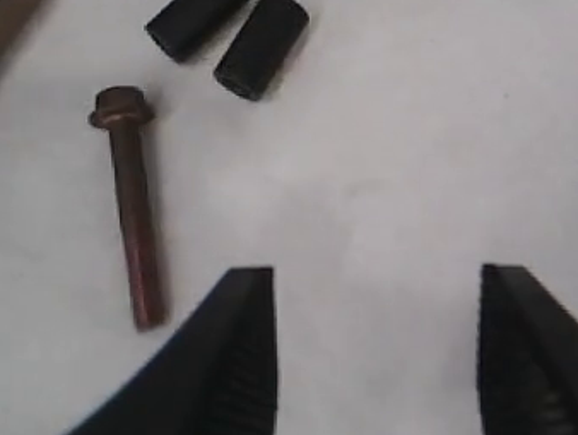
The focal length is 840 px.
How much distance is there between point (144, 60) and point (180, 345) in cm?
19.0

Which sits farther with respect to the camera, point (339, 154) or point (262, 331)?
point (339, 154)

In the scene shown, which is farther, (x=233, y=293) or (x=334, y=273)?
(x=334, y=273)

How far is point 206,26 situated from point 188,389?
19.0cm

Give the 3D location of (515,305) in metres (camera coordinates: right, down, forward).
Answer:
(0.027, 0.011, 0.102)

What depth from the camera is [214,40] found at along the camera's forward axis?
26.9 centimetres

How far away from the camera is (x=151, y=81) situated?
270 mm

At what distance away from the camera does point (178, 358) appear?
0.307 ft

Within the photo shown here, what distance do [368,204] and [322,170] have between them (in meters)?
0.02

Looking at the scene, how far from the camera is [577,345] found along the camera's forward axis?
93mm

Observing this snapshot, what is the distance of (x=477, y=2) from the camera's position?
0.846 ft

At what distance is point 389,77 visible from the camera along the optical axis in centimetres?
25.7

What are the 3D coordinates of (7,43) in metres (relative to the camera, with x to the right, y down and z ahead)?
(-0.089, -0.056, 0.275)

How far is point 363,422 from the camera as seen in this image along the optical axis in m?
0.24

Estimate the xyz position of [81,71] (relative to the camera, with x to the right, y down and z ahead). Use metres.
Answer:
(-0.066, -0.047, 0.275)

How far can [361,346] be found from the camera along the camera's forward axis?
241 mm

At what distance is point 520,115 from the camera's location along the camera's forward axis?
247 millimetres

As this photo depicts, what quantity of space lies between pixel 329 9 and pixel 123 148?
0.08m

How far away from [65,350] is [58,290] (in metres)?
0.02

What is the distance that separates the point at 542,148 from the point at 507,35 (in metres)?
0.04
